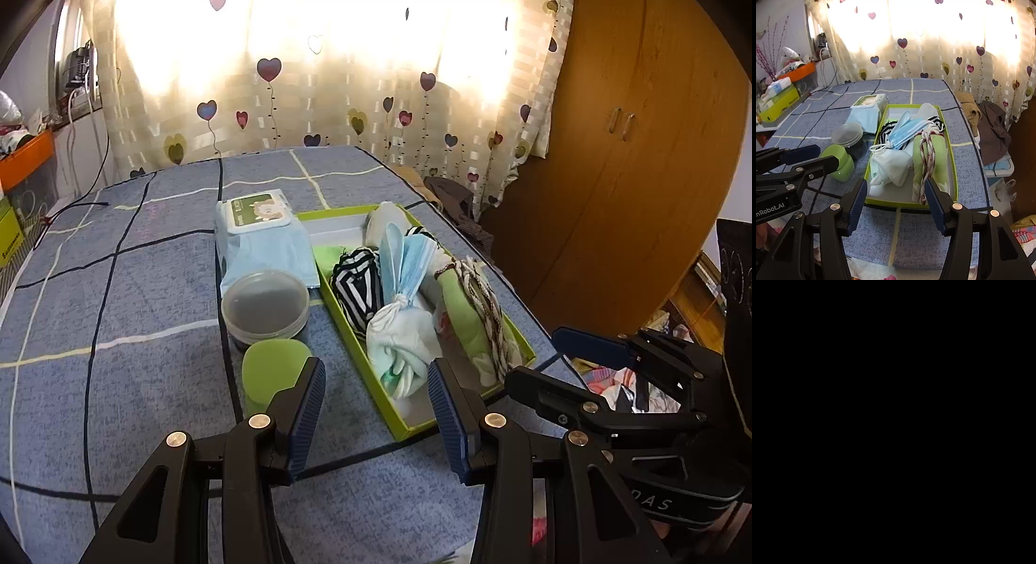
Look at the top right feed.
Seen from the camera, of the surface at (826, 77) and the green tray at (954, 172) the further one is the surface at (826, 77).
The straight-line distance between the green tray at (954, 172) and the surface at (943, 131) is 12 cm.
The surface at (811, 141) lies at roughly 35 cm from the camera.
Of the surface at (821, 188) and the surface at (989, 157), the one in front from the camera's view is the surface at (821, 188).
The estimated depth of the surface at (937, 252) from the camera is 13 cm.
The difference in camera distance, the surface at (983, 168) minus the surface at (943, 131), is -6 cm.
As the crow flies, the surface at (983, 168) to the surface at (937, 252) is 19 cm.
